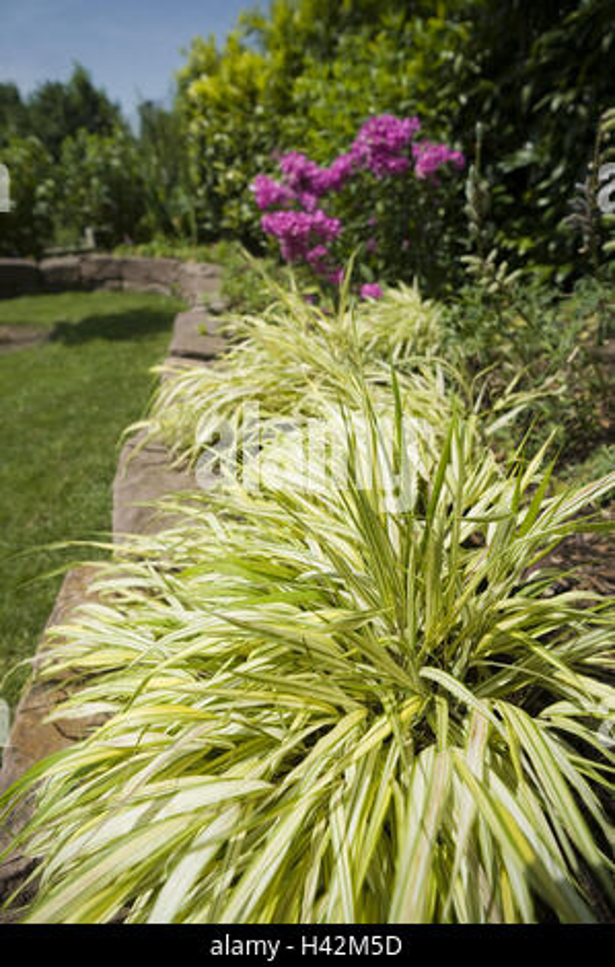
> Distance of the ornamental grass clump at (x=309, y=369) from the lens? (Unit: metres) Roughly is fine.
1.25 metres
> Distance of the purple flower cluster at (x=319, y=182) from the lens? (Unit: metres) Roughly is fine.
1.58 metres
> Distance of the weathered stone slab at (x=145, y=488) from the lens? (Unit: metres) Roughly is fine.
1.19 metres
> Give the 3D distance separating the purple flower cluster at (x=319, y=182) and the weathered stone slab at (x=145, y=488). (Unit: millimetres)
925 millimetres
